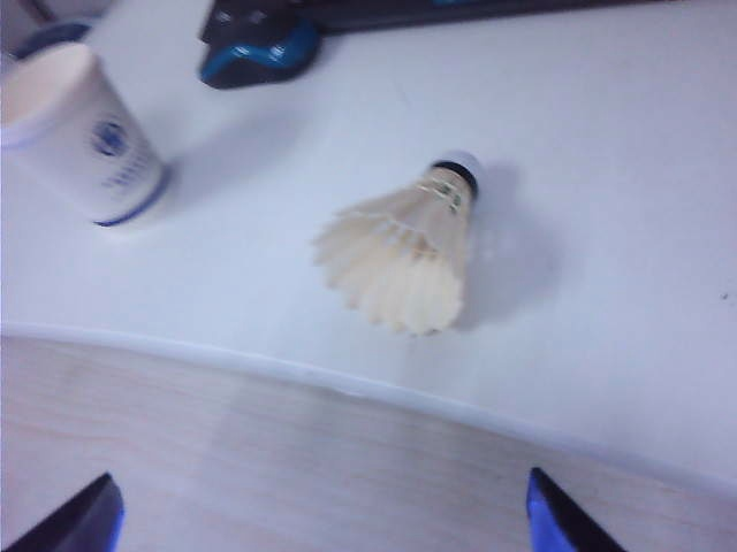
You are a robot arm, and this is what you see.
1. Please determine how far apart the point at (x=221, y=480) and the point at (x=546, y=167) are. [centimeters] Answer in JSON.
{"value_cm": 22.9}
2. How far into the scene is the point at (x=463, y=159), counting from the camera in centimeters? Answer in JSON.
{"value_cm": 26.1}
3. is the camera less than 17cm away from the point at (x=546, y=167)
Answer in JSON.
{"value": false}
4. distance from the point at (x=183, y=223) to the point at (x=463, y=159) in centimeters? Answer in JSON.
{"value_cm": 18.0}
